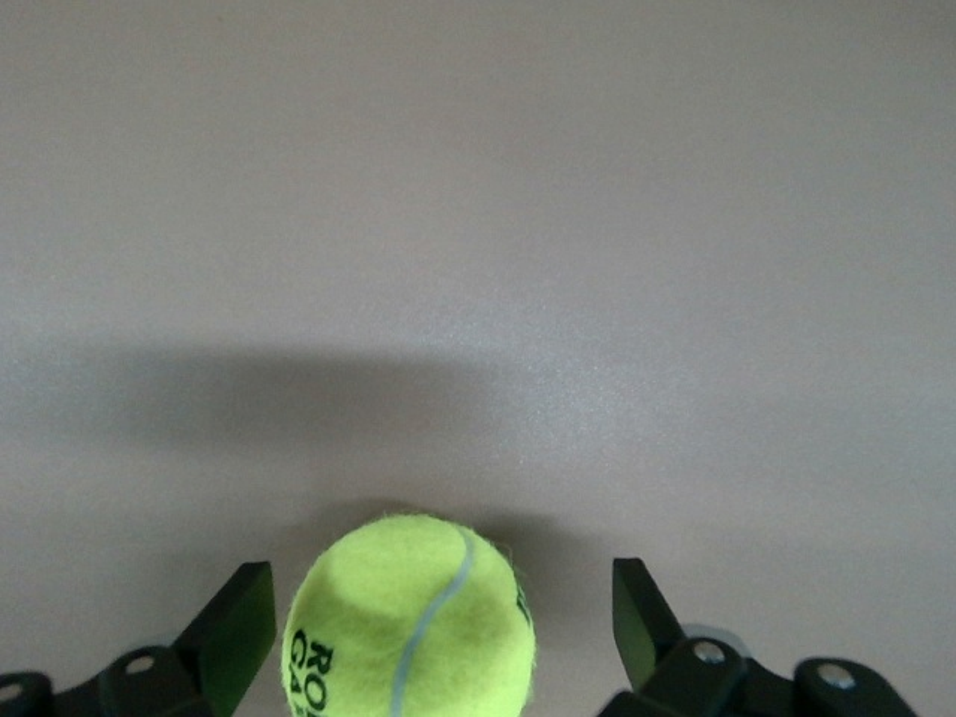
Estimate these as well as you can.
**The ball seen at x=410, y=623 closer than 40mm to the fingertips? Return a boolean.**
true

